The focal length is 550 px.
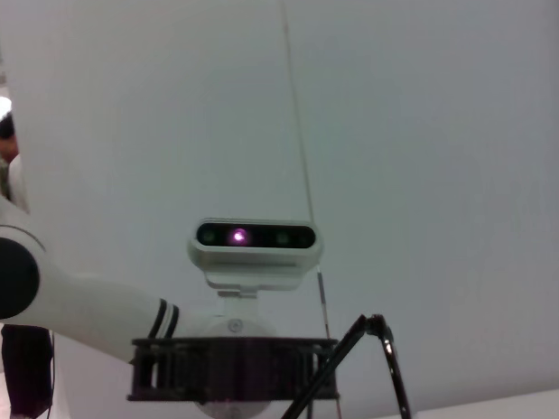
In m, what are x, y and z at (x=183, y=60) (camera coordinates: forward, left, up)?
(0.770, 0.134, 0.208)

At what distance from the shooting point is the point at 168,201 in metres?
0.775

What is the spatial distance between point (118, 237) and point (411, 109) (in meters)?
0.451

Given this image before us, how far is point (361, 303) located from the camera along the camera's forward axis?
782 mm

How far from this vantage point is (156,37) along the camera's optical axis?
76.9cm

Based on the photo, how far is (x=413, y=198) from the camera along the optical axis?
30.68 inches

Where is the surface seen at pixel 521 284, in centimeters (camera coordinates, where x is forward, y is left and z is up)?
(78.2, -34.4, -10.7)

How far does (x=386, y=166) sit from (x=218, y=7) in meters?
0.324

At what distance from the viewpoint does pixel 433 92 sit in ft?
2.542

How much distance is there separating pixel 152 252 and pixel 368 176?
0.326 metres

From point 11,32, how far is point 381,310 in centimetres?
65.0

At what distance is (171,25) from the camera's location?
0.769 metres

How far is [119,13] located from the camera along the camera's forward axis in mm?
769

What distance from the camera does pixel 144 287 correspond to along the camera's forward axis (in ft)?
2.556

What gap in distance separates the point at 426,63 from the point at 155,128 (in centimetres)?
39.2

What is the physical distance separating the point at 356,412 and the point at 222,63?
527 mm

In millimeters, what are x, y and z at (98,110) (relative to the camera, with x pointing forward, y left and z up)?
(772, 253, 139)

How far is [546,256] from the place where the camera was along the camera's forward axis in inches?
30.73
